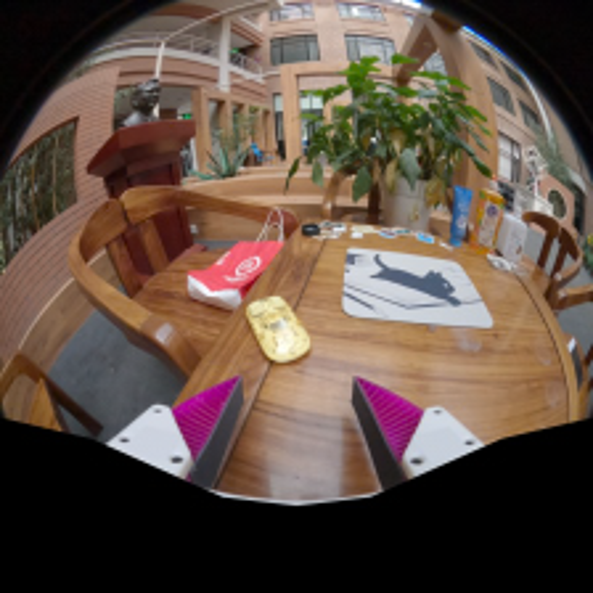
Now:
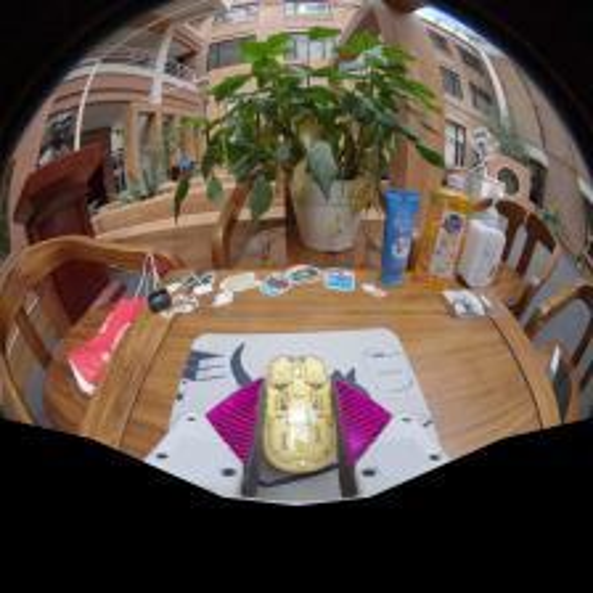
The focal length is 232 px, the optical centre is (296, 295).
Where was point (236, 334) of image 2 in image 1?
[372, 250]
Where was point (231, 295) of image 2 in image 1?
[361, 234]
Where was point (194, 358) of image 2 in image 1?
[350, 256]
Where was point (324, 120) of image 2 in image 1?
[407, 132]
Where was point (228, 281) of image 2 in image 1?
[356, 228]
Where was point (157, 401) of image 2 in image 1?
[330, 273]
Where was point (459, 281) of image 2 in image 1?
[497, 253]
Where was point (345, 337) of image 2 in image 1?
[433, 260]
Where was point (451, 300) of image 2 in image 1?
[491, 259]
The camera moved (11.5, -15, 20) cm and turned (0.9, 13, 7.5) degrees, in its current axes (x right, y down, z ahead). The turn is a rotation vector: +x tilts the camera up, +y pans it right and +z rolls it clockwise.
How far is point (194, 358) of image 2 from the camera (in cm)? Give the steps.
In image 1: (350, 256)
Lens distortion: too large to triangulate
Depth ≈ 25.1 cm
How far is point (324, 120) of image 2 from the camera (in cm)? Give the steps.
In image 1: (407, 132)
Lens distortion: too large to triangulate
Depth ≈ 62.1 cm
